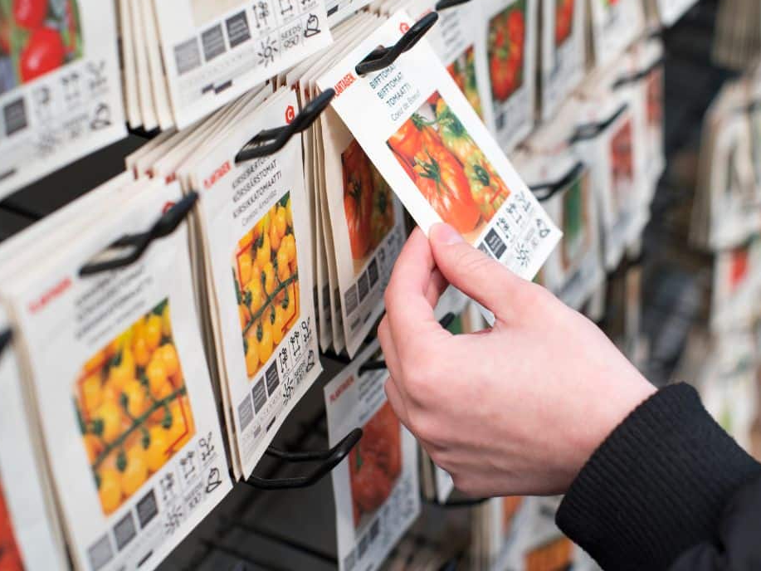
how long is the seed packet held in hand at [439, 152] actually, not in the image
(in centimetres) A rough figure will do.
12 cm

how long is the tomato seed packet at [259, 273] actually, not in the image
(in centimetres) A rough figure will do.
14 cm

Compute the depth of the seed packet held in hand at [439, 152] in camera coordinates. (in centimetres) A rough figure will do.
66 cm

